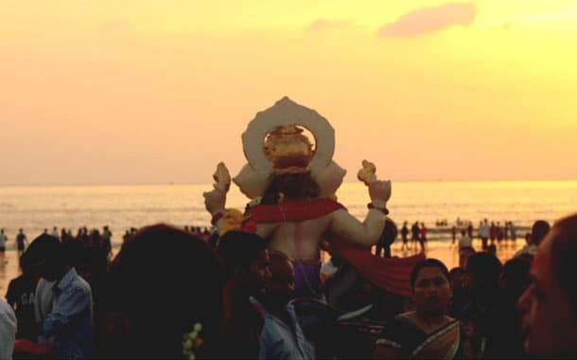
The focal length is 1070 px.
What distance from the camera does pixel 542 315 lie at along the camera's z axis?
2.45 metres

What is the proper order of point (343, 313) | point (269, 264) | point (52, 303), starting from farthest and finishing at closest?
point (52, 303) → point (343, 313) → point (269, 264)

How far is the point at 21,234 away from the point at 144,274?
45.3 metres

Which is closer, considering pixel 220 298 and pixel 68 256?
pixel 220 298

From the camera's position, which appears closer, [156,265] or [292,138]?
[156,265]

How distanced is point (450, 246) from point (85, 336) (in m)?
49.7

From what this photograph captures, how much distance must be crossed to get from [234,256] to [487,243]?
2006 inches

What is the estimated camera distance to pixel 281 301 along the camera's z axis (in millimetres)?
4910

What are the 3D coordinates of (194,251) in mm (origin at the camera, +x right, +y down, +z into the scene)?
(-250, 189, 2842)

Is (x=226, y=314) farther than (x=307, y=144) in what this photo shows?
No

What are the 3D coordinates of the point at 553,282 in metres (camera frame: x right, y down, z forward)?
(0.60, 0.23, 2.43)

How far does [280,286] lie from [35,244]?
103 inches

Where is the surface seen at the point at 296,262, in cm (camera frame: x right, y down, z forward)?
(6, 60, 771)

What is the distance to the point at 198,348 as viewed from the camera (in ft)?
9.37

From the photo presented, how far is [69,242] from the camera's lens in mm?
8047

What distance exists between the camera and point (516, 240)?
59938 mm

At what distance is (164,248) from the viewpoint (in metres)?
2.81

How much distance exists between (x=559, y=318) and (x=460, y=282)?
7.43 m

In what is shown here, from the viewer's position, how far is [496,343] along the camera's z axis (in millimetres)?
6238

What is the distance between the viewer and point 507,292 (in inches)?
257

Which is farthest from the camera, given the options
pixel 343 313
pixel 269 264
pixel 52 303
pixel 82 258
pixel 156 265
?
pixel 82 258

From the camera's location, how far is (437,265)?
5.77 m

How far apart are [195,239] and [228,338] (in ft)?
2.84
